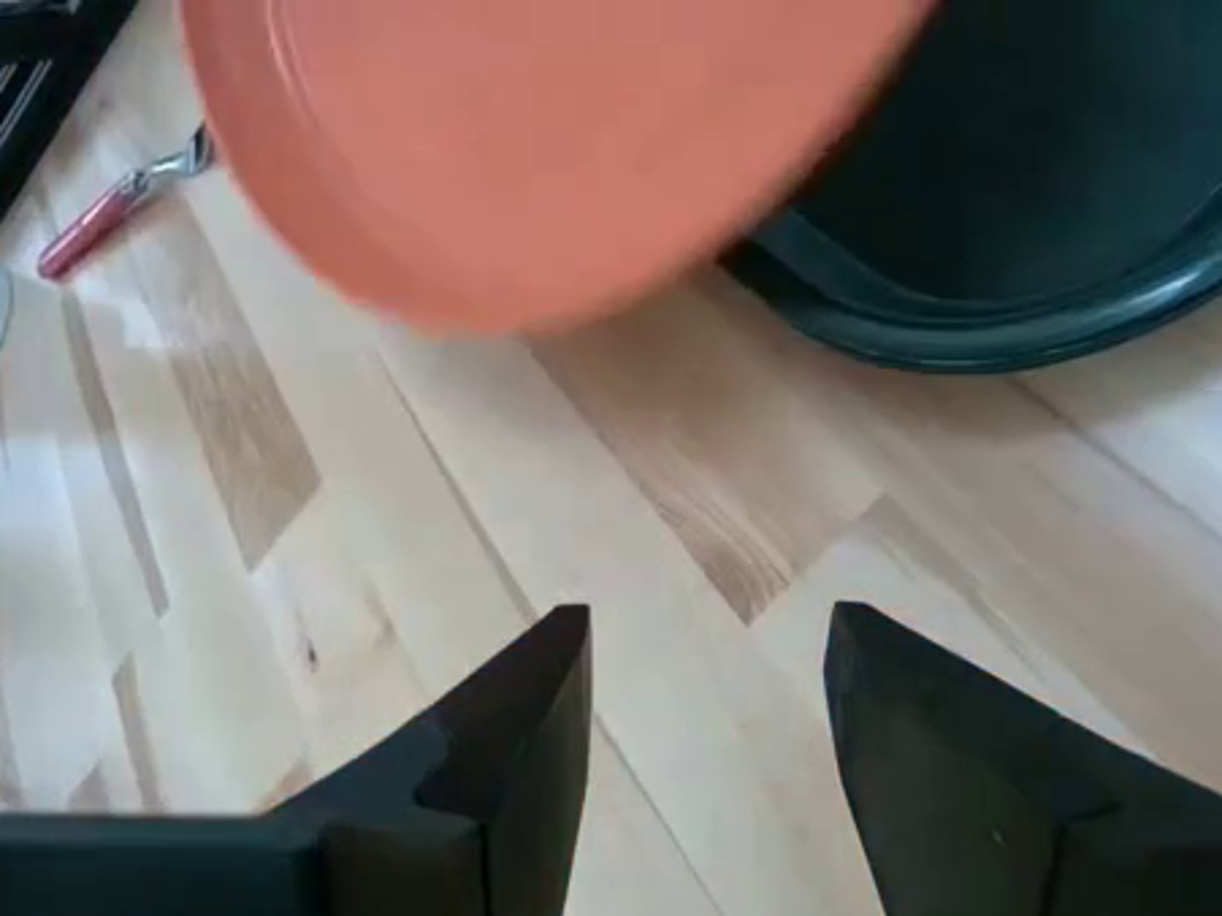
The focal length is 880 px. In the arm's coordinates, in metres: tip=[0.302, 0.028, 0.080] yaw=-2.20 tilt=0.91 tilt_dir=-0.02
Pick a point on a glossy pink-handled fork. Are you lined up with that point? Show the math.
Glossy pink-handled fork: pixel (174, 166)
Going straight down, the gripper lands at: (939, 703)
Offset right in the picture ≈ -0.330 m
Offset up in the picture ≈ 0.275 m
Picture right, in the arm's axes = (cos(yaw), sin(yaw)) = (cos(-2.20), sin(-2.20)) = (-0.589, -0.808)
Picture up, in the arm's axes = (-sin(yaw), cos(yaw)) = (0.808, -0.589)
Move = offset right * picture right + offset up * picture up = -0.330 * (-0.589, -0.808) + 0.275 * (0.808, -0.589) = (0.417, 0.105) m
Goal = tip + move = (0.302, 0.028) + (0.417, 0.105) = (0.719, 0.133) m
Distance to move = sqrt(0.417^2 + 0.105^2) = 0.430 m
Lined up (within 0.02 m)? 0.430 >= 0.02, so no
